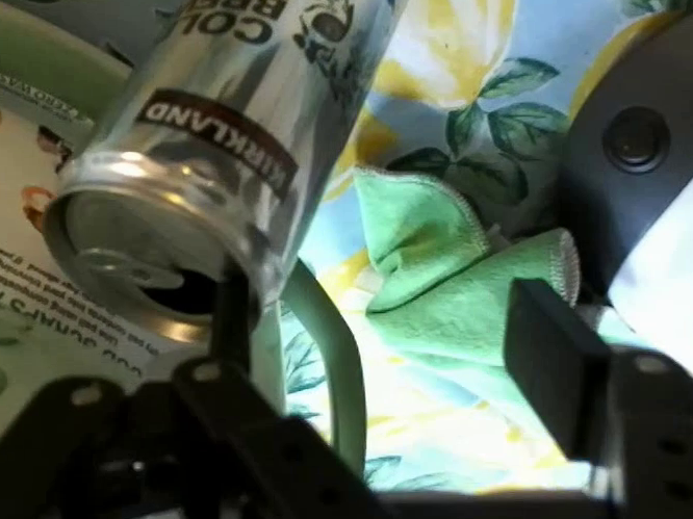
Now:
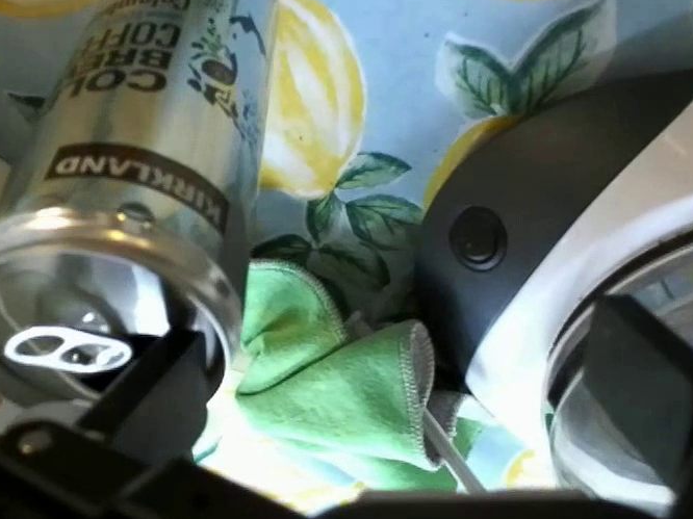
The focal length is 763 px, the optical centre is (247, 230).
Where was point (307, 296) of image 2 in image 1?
[447, 209]
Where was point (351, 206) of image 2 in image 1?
[493, 116]
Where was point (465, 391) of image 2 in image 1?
[606, 303]
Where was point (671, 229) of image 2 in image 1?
out of view
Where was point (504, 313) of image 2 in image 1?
[662, 216]
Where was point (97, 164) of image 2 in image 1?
moved
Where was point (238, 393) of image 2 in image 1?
[369, 312]
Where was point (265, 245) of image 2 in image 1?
[404, 159]
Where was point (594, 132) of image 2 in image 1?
out of view
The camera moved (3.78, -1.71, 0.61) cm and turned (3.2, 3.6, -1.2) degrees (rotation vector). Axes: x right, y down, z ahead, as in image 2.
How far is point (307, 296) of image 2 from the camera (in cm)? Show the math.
Same point in image 1: (447, 209)
Lens distortion: small
Corrected for the turn = (447, 209) rotated by (-3.2, -3.6, 1.2) degrees = (396, 255)
Parallax in x = 396 - 307 = 89 px
Pixels from centre = 396 - 247 = 149 px
Depth = (focal length × move right - pixels from centre × move ahead) / parallax = (763 × 3.78 - 149 × 0.61) / 89 = (2884.14 - 90.89) / 89 = 2793.25 / 89 = 31.4 cm
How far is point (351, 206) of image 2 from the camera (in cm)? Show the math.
Same point in image 1: (493, 116)
Lens distortion: small
Corrected for the turn = (493, 116) rotated by (-3.2, -3.6, 1.2) degrees = (441, 165)
Parallax in x = 441 - 351 = 90 px
Pixels from centre = 441 - 247 = 194 px
Depth = (focal length × move right - pixels from centre × move ahead) / parallax = (763 × 3.78 - 194 × 0.61) / 90 = (2884.14 - 118.34) / 90 = 2765.8 / 90 = 30.7 cm
